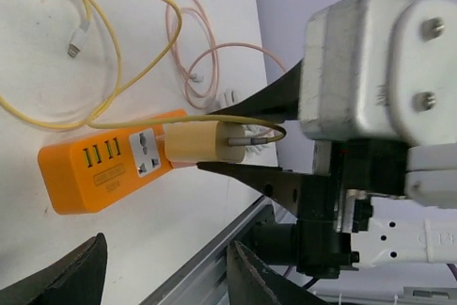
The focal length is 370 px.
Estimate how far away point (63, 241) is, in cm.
26.1
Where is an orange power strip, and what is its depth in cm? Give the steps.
Position in the image: (91, 171)
Edges: (97, 133), (115, 202)
Size in the image = √((115 - 97)² + (202 - 133)²) = 71 px
Actual size ≈ 4.9 cm
Distance from the camera = focal length × actual size / size in the image = 370 × 4.9 / 71 = 25.5 cm
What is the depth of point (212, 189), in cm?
47.0
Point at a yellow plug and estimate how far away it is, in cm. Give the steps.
Position in the image: (192, 141)
Edges: (204, 121), (204, 161)
Size in the image = 161 - 121 = 40 px
Actual size ≈ 2.6 cm
Distance from the camera = focal length × actual size / size in the image = 370 × 2.6 / 40 = 24.1 cm
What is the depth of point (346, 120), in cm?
10.4
